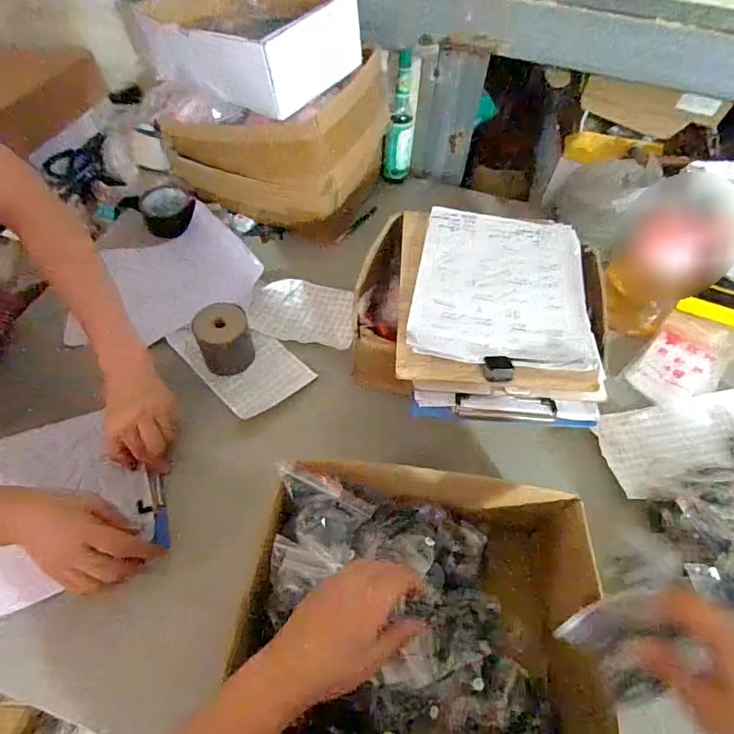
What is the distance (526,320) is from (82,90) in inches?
43.07

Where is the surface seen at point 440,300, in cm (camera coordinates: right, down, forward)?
(9.3, -8.5, 60.2)

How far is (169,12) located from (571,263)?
0.699 meters

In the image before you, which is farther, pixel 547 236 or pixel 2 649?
pixel 547 236

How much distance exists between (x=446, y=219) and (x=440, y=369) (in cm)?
28.6

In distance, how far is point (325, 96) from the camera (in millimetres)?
732

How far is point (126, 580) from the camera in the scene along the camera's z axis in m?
0.530

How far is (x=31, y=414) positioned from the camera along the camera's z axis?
2.436 ft

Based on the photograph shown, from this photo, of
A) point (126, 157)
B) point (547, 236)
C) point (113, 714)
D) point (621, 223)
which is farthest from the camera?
point (126, 157)

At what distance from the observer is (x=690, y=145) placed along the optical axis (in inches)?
36.36

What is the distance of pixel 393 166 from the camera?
0.966 meters

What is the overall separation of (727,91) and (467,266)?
0.643 meters

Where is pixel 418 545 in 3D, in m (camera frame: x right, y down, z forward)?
(0.055, 0.188, 0.504)

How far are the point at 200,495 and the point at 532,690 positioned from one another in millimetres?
412

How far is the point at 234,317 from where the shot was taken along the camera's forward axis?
690 mm

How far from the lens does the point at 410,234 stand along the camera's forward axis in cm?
71.5

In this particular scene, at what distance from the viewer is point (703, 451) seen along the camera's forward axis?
65.4cm

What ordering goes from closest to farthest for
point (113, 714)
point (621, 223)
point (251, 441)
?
point (113, 714) < point (251, 441) < point (621, 223)

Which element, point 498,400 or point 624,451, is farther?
point 624,451

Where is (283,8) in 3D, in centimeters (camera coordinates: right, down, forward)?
(-14.9, -64.0, 84.5)

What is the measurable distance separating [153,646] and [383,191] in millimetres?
870

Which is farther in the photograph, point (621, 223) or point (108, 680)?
point (621, 223)

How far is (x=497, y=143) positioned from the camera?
1170 mm
